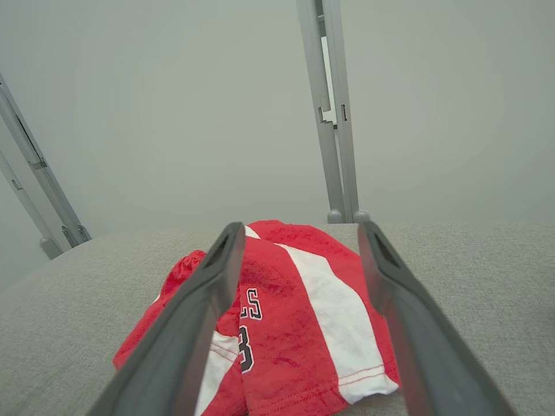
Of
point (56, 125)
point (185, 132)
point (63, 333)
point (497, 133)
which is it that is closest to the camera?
point (63, 333)

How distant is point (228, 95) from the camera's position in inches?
27.98

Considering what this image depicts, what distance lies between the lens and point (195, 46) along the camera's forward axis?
0.681 metres

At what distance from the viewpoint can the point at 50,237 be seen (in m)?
1.073

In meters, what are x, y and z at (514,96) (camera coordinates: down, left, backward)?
(-0.214, -0.454, -0.514)

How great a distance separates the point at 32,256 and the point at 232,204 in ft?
2.520

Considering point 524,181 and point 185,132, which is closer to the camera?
point 524,181

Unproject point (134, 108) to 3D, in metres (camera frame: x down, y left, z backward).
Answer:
(-0.282, 0.402, -0.818)

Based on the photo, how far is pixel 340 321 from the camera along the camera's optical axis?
0.213 meters

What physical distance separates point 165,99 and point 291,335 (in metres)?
0.749

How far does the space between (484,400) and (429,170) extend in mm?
664

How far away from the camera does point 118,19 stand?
28.02 inches

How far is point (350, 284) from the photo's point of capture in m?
0.232

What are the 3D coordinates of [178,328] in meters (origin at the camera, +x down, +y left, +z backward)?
(0.029, 0.023, -0.069)

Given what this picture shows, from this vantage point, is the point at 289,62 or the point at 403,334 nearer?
the point at 403,334

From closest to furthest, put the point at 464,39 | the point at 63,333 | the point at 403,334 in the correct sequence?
1. the point at 403,334
2. the point at 63,333
3. the point at 464,39

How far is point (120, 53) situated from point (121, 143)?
0.258 m

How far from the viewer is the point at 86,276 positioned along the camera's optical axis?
456 mm

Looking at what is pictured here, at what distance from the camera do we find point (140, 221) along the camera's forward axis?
3.383ft

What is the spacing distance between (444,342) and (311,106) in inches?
25.75

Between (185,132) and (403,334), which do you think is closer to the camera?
(403,334)

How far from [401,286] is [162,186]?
3.067 feet

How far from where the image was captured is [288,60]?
24.82 inches
